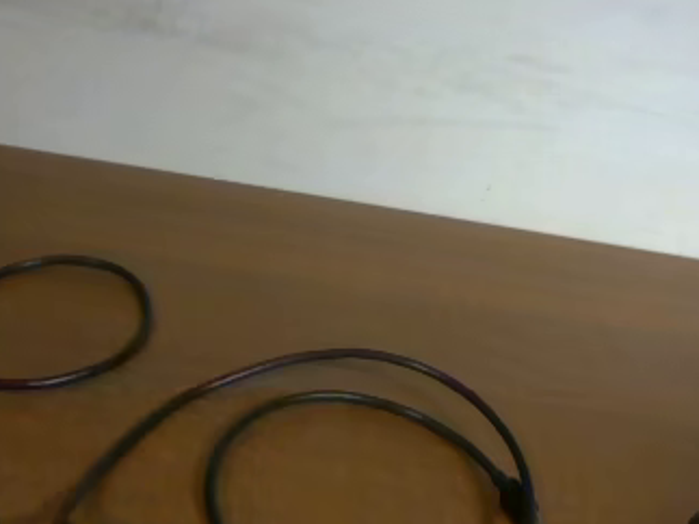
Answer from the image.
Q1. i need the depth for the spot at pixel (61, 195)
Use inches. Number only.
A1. 21.5

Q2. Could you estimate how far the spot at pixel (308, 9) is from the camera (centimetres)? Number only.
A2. 55.6

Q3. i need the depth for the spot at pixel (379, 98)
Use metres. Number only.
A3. 0.586

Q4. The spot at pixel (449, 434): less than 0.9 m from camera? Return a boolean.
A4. True

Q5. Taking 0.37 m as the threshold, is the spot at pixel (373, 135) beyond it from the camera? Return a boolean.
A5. True

